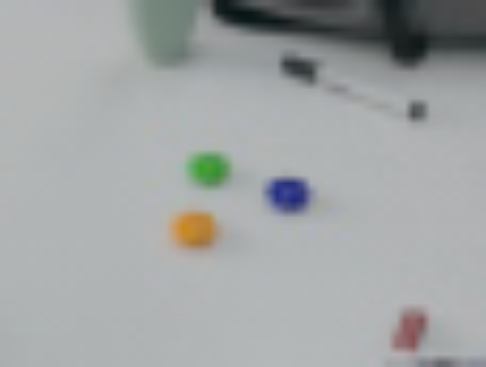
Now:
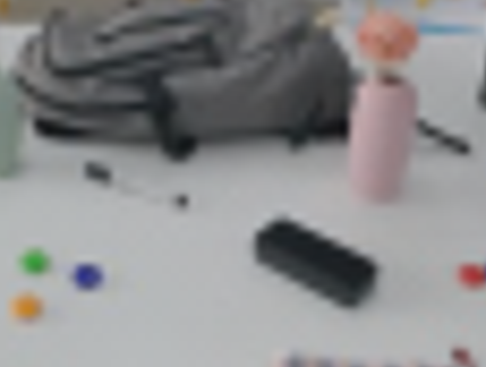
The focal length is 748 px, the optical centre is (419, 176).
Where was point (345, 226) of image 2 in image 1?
out of view
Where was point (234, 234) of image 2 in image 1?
out of view
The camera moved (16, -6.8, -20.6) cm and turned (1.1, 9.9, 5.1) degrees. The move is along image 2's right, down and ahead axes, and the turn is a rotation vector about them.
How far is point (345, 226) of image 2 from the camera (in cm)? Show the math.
Same point in image 1: out of view, so can't triangulate
Estimated depth ~ 86.9 cm
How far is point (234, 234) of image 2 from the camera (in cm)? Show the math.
Same point in image 1: out of view, so can't triangulate
Estimated depth ~ 81.9 cm
